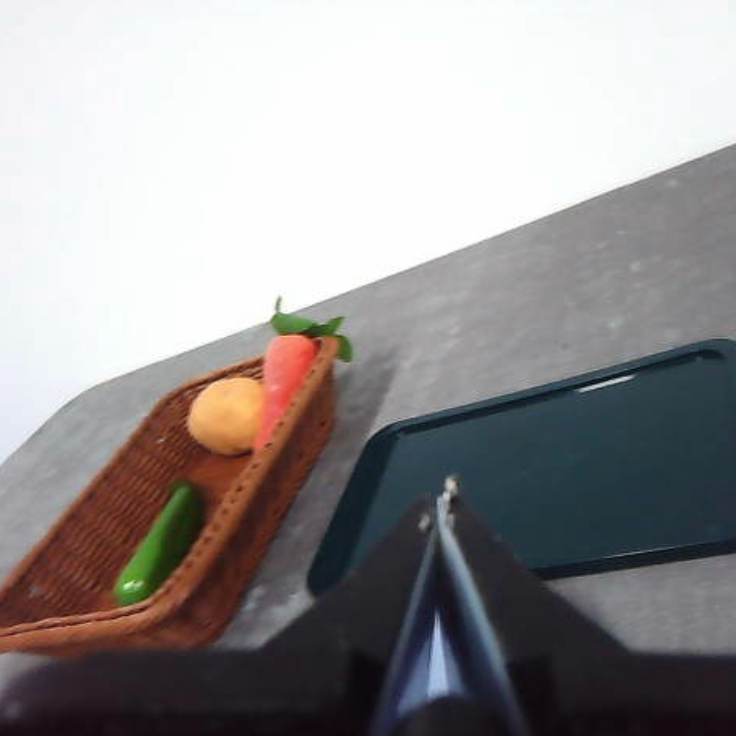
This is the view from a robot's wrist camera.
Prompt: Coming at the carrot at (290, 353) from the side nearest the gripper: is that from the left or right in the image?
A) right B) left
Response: A

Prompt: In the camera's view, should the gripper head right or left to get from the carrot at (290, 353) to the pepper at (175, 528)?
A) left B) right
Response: A

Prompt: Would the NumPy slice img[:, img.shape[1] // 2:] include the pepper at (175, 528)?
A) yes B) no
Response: B

